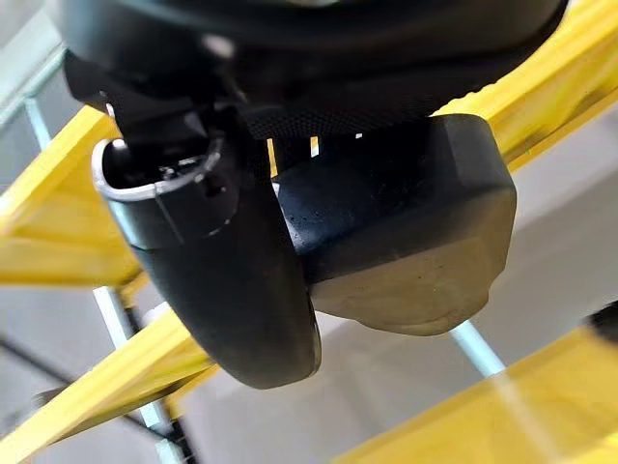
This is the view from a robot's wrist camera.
What distance is there between the spot at pixel 435,225 and the spot at pixel 266,198, in centimeters? Write numbers in words.
=> Five centimetres
Is the spot at pixel 330,203 located more distant from the camera compared to the spot at pixel 266,198? Write 1 for yes and 0 for no.
=> 1
How far from the spot at pixel 371,247 is the spot at pixel 443,159, in centimeters? Write numbers in words.
=> Three centimetres
The spot at pixel 330,203 to the spot at pixel 491,231, how far, in centimeters? Write numbers in words.
=> Five centimetres
Depth of the spot at pixel 435,225 from the viewer, in centimeters? Write numbers in words.
=> Eight centimetres
How far is the spot at pixel 316,270 from where the picture was taken, in centimeters? Write numbers in words.
=> Nine centimetres
camera to the spot at pixel 491,231 distance pls
Use centimeters. Write numbers in words.
=> Nine centimetres
please estimate depth for the spot at pixel 443,159
Use centimeters. Write numbers in words.
=> Eight centimetres
